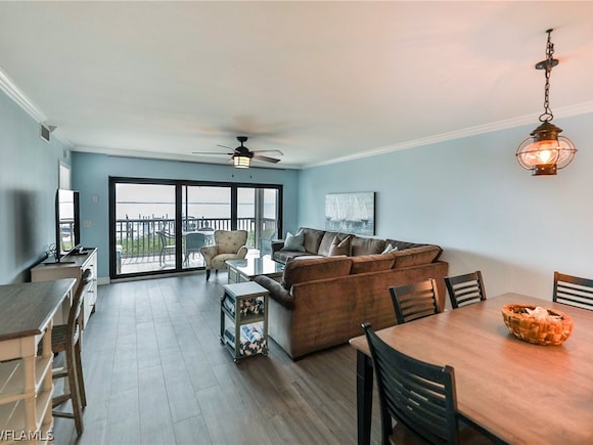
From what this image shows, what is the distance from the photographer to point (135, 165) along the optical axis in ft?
19.9

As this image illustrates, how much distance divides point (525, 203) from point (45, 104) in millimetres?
5275

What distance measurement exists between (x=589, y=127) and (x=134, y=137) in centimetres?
573

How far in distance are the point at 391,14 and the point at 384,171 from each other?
3.82 meters

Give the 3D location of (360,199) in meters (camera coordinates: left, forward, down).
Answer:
(-1.24, 5.73, -0.43)

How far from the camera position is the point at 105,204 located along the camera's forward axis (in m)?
5.85

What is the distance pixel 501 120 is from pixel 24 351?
4.53 m

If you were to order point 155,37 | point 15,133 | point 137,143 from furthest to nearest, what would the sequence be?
1. point 137,143
2. point 15,133
3. point 155,37

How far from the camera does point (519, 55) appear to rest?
194 centimetres

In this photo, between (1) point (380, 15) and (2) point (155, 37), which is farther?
(2) point (155, 37)

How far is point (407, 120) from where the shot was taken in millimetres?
3490

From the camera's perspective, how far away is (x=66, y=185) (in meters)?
5.15

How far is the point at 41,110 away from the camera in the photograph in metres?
3.36

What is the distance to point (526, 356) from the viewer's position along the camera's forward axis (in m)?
1.43

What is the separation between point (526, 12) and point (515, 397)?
184 cm

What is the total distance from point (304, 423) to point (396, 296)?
1113 mm

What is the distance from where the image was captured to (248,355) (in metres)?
2.99

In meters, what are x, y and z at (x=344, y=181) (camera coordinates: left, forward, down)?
(-1.01, 6.26, -0.86)

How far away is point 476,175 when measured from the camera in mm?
3797

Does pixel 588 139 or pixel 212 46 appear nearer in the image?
pixel 212 46

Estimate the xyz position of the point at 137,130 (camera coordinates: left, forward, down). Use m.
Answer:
(2.20, 4.25, -1.28)

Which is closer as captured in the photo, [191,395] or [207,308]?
[191,395]

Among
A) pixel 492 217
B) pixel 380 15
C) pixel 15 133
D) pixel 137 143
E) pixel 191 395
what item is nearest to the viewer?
pixel 380 15
